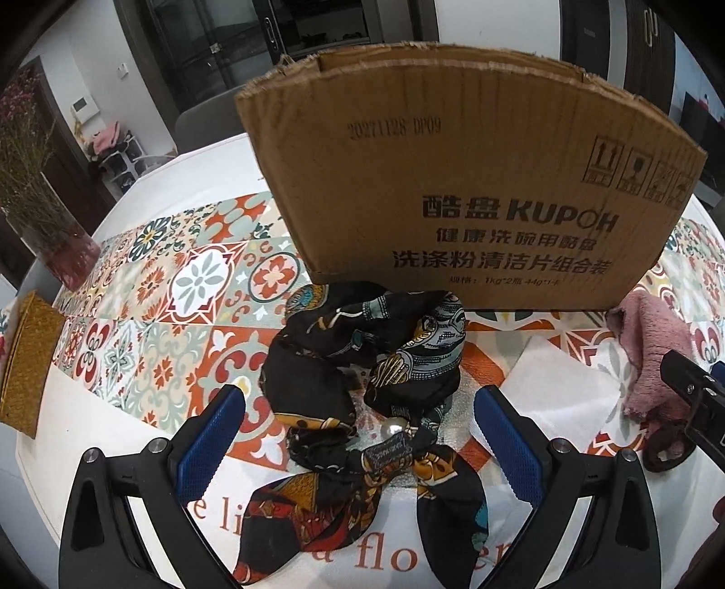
**Question:** What distance separates point (321, 328) from the camera?
(1) 6.9cm (2) 1.8cm (3) 13.5cm (4) 3.5cm
**Answer:** 3

**Question:** Am I right that point (240, 156) is closer to the camera than point (352, 139), or not?
(1) No (2) Yes
**Answer:** 1

**Question:** What's the 3D distance point (373, 489) to point (357, 331)?
(1) 29.1cm (2) 8.2cm (3) 4.3cm (4) 15.4cm
**Answer:** 2

**Question:** Any idea how far point (321, 328) is from point (240, 156)?
(1) 166.7cm (2) 69.3cm (3) 107.5cm (4) 44.7cm
**Answer:** 4

**Question:** What's the camera's distance to point (357, 331)?
(1) 13.9cm (2) 28.2cm
**Answer:** 1

